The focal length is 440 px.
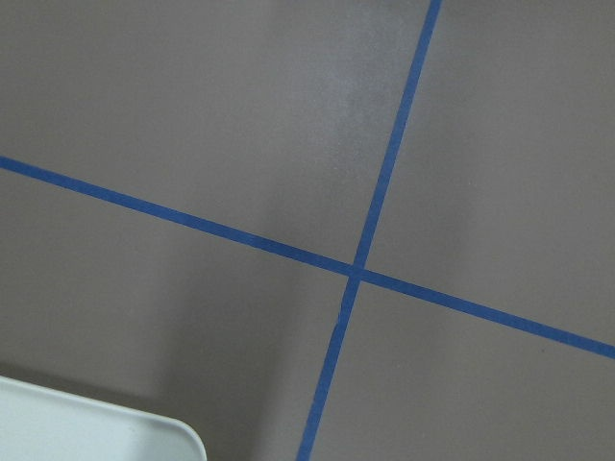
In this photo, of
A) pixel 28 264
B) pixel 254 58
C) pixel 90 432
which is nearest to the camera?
pixel 90 432

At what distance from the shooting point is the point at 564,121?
40.6 cm

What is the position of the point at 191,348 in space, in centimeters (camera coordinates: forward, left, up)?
(36.3, 9.5, -9.8)

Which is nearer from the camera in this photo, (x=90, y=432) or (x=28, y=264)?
(x=90, y=432)

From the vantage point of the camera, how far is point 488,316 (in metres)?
0.375

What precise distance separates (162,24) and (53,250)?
0.741 feet

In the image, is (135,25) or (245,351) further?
(135,25)

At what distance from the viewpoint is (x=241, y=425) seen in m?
0.354

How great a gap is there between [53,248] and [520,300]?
0.398m

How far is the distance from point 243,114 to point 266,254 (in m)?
0.129

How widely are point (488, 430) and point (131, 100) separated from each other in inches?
16.36

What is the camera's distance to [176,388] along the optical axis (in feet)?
1.172

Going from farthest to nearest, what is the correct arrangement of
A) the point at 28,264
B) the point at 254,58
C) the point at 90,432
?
the point at 254,58
the point at 28,264
the point at 90,432

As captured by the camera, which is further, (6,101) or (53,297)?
(6,101)

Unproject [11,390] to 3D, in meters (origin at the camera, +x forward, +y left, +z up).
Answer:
(0.350, 0.236, -0.129)

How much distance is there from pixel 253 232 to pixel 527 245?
0.238 meters

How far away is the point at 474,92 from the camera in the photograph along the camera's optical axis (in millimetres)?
408

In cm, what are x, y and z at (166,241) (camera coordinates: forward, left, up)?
(37.7, 12.0, -1.1)

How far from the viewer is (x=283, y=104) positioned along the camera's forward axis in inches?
15.79

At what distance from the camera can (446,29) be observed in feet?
1.373

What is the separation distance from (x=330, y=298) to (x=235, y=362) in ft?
0.306

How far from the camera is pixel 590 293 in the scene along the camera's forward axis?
0.381 m

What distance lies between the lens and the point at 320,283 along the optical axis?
0.375 meters
